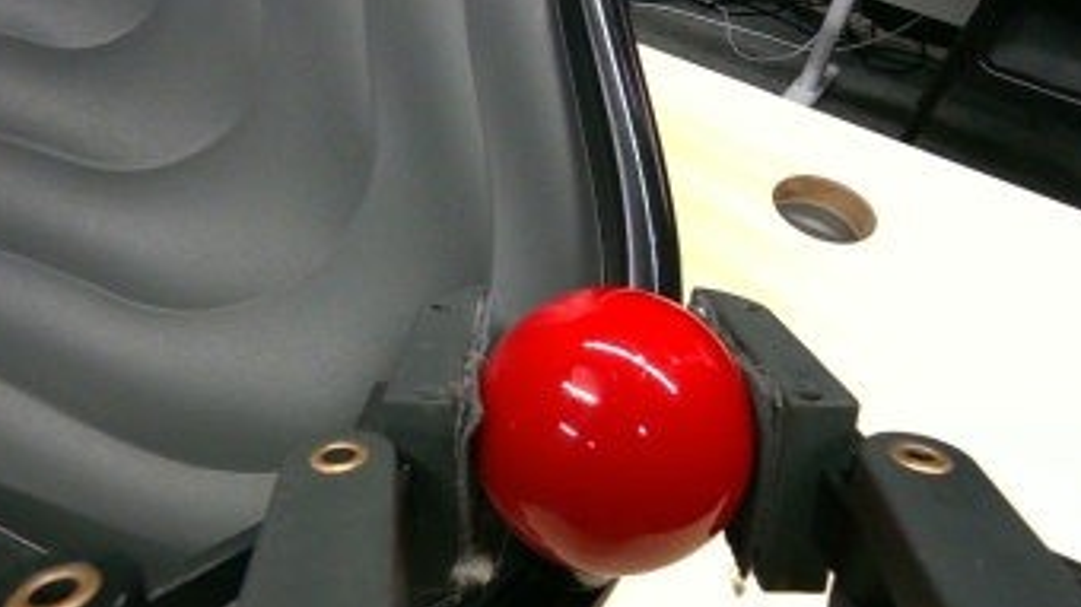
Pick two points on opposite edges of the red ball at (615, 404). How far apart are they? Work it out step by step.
True size ≈ 3.5 cm
Edges: (615, 290), (615, 573)
Size in pixels = 573 - 290 = 283 px
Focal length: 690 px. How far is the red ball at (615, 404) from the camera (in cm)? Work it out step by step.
Distance = focal length * true size / size in pixels = 690 * 3.5 / 283 = 8.5 cm
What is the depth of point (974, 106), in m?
1.588
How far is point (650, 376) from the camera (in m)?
0.081
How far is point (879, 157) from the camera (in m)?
0.367
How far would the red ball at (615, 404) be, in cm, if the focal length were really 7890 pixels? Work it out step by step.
Distance = focal length * true size / size in pixels = 7890 * 3.5 / 283 = 97.6 cm
